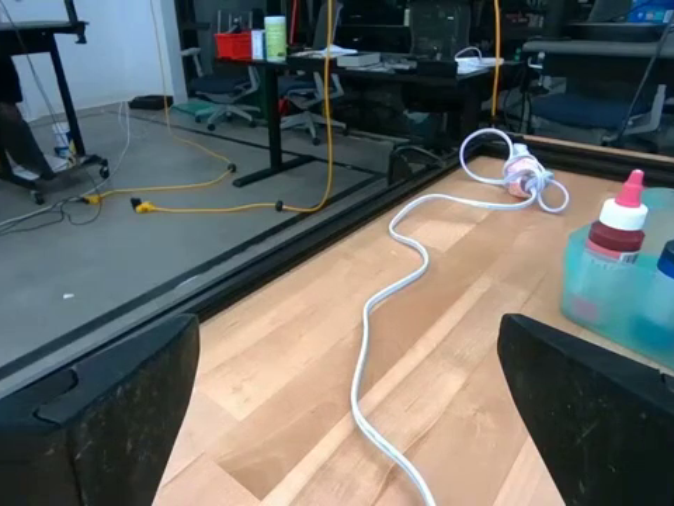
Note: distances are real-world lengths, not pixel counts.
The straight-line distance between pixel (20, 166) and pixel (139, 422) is 319.3 cm.
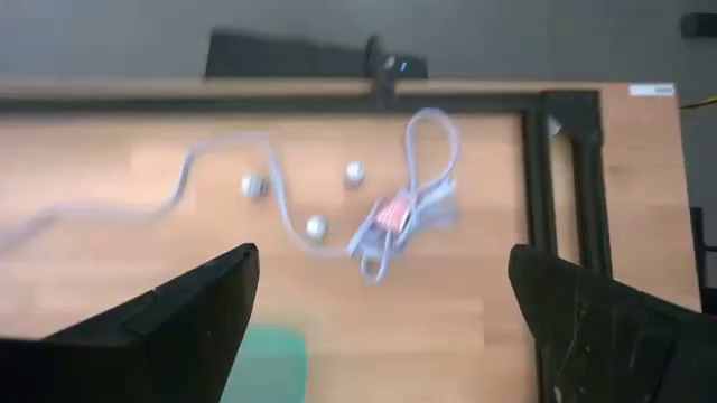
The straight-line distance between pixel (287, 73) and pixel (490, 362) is 36.6 cm.
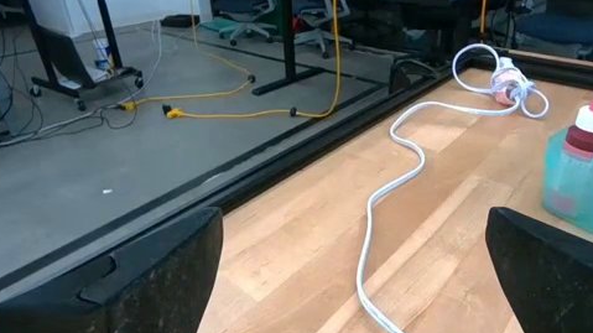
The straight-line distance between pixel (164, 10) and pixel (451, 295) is 491.4 cm.
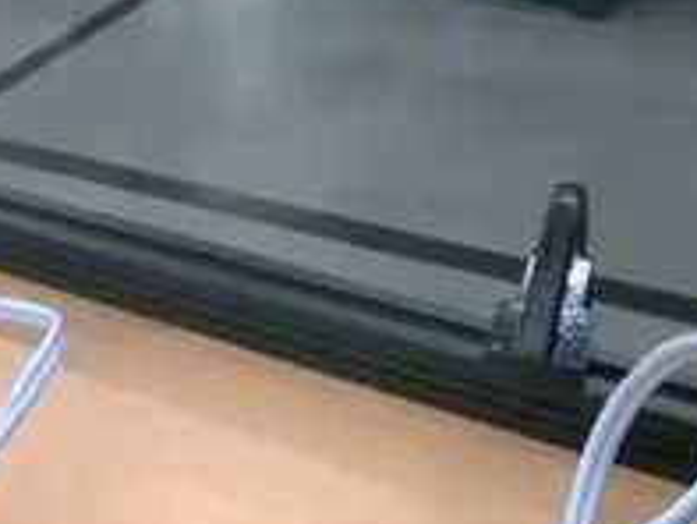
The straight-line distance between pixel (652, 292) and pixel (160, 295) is 145.4 cm.
